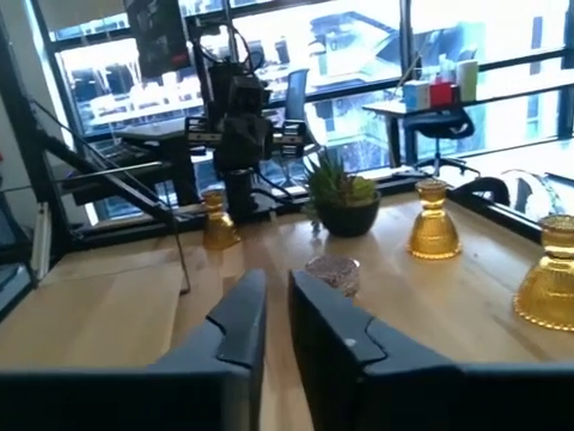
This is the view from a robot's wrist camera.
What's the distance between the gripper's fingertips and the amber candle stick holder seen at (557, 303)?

14.4 in.

